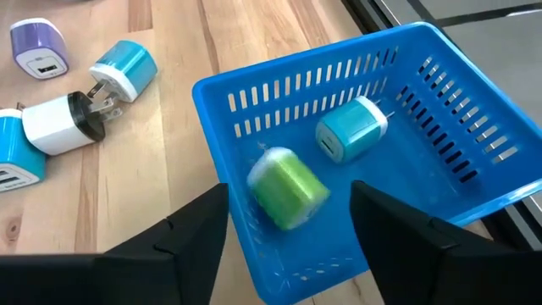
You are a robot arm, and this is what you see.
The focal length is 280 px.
Operator: Looking at this frame, how far are the fingertips from the blue bin at [474, 161], in centimetres?
Robot: 12.0 cm
